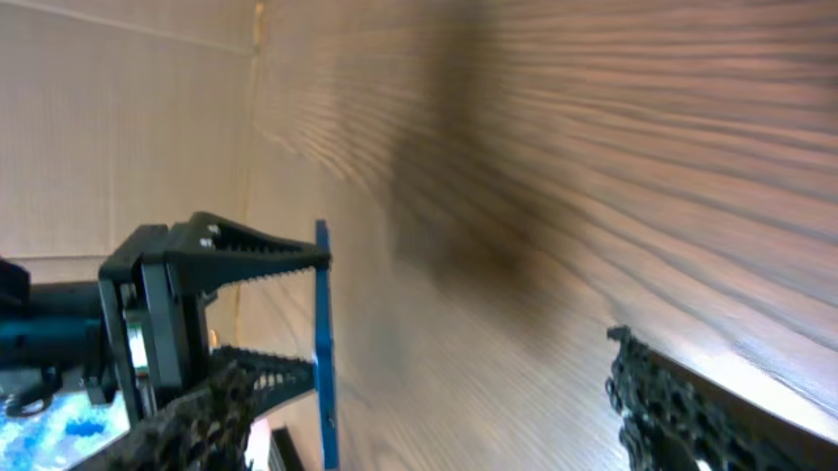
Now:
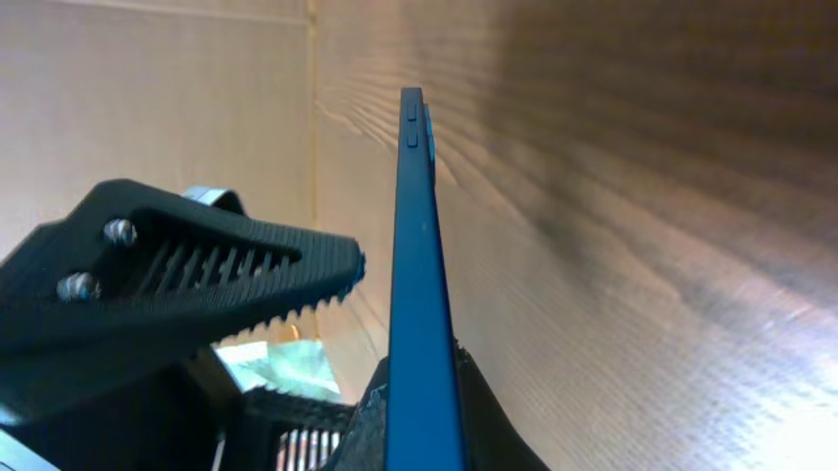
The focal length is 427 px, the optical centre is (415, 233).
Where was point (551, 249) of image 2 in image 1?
[431, 237]
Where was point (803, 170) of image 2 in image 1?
[537, 187]
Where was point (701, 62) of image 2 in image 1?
[503, 130]
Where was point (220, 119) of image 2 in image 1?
[158, 127]
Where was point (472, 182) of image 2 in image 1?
[383, 194]
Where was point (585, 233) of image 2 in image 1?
[449, 225]
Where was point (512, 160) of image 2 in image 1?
[410, 178]
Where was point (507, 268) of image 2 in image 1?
[403, 253]
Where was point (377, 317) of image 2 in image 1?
[299, 309]
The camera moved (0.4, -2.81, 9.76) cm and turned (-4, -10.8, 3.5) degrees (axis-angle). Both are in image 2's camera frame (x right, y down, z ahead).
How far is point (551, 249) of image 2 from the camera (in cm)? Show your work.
Match in image 1: (431, 237)
Lens distortion: small
With the camera's turn undone = (431, 237) rotated by (4, 10.8, -3.5) degrees = (513, 203)
Disparity in y = 203 − 249 = -46 px
Pixels from centre = 203 − 233 = -30 px
Depth = (focal length × move down − pixels from centre × move ahead) ÷ disparity = (427 × (-2.81) − (-30) × 9.76) ÷ (-46) = (-1199.87 − (-292.8)) ÷ (-46) = -907.07 ÷ (-46) = 19.7 cm
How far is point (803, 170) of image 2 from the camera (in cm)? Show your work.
Match in image 1: (537, 187)
Lens distortion: small
With the camera's turn undone = (537, 187) rotated by (4, 10.8, -3.5) degrees = (628, 141)
Disparity in x = 628 − 803 = -175 px
Pixels from centre = 628 − 415 = 213 px
Depth = (focal length × move right − pixels from centre × move ahead) ÷ disparity = (427 × 0.4 − 213 × 9.76) ÷ (-175) = (170.8 − 2078.88) ÷ (-175) = -1908.08 ÷ (-175) = 10.9 cm
